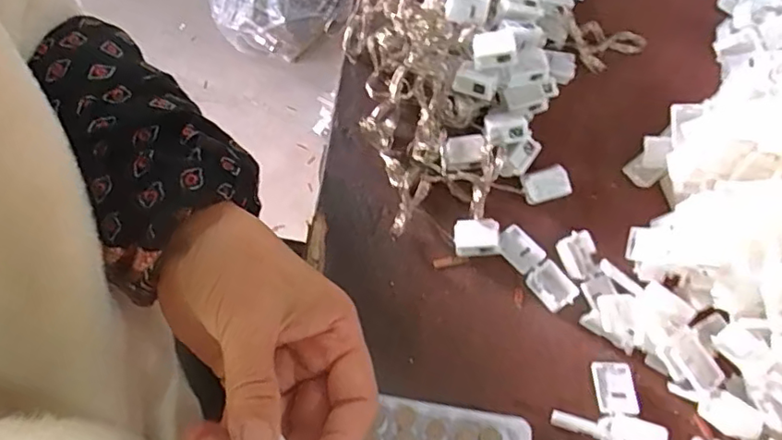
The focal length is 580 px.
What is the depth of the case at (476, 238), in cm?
35.8
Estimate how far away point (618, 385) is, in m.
0.323
